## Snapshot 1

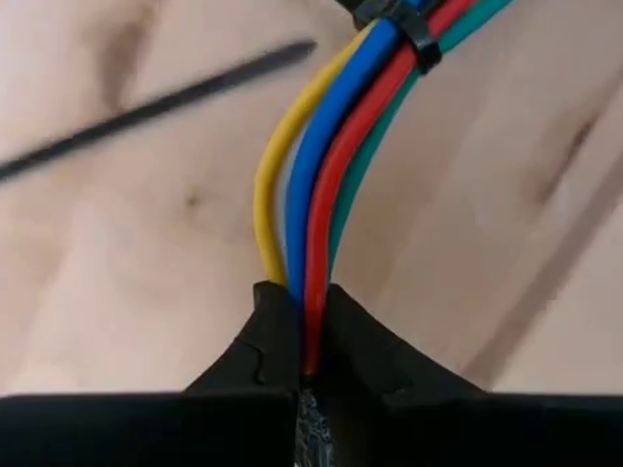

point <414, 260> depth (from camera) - 12 cm.
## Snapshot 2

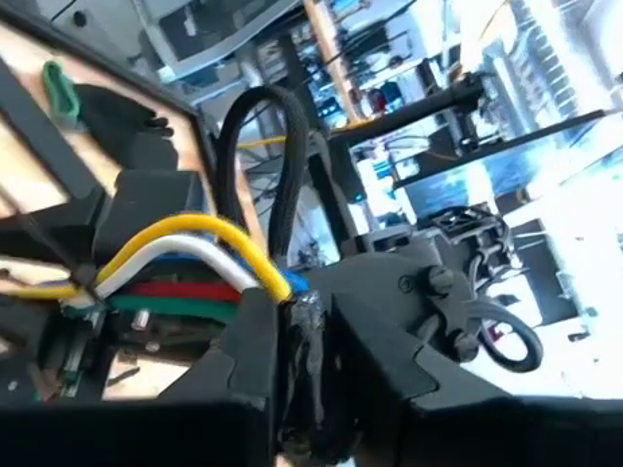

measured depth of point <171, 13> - 165 cm.
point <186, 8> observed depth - 166 cm.
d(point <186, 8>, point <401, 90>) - 279 cm.
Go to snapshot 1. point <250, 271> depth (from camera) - 12 cm.
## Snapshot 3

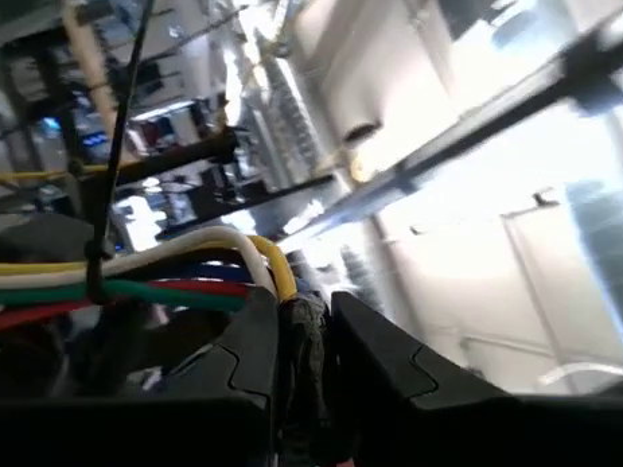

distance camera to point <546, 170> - 189 cm.
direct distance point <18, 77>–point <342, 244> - 301 cm.
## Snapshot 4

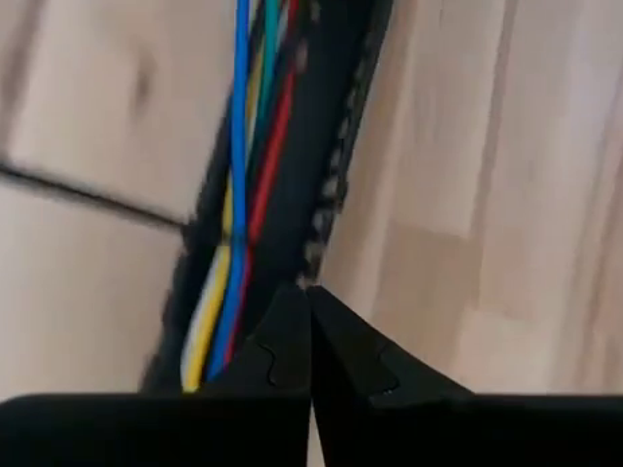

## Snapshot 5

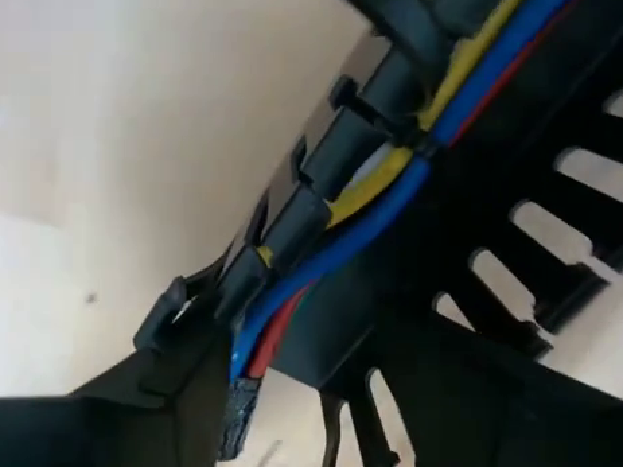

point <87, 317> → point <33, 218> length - 3 cm.
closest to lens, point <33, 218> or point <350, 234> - Point <350, 234>.
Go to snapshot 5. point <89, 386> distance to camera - 6 cm.
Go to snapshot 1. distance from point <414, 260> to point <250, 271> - 5 cm.
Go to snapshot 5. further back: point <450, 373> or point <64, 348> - Point <64, 348>.
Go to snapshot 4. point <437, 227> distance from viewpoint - 23 cm.
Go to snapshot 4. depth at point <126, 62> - 19 cm.
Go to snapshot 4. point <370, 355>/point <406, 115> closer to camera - Point <370, 355>.
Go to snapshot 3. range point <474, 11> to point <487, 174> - 105 cm.
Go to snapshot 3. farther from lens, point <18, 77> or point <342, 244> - Point <342, 244>.
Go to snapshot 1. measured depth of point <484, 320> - 13 cm.
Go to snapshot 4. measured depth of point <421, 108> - 23 cm.
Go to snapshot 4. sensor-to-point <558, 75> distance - 25 cm.
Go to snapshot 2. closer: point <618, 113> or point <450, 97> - Point <450, 97>.
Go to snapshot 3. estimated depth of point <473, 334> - 352 cm.
